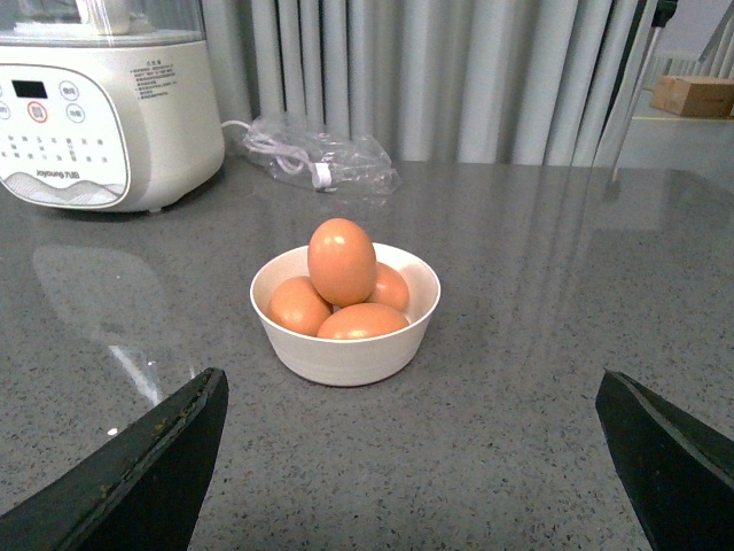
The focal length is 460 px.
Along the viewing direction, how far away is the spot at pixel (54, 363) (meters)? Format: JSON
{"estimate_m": 0.290}
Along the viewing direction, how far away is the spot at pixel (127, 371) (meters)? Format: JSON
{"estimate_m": 0.284}
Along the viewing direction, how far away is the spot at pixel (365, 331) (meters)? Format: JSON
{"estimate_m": 0.256}
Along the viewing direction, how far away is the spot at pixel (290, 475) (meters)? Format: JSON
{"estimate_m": 0.222}
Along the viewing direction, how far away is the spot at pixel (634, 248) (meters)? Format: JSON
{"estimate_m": 0.445}
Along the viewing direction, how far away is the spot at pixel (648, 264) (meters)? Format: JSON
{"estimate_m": 0.416}
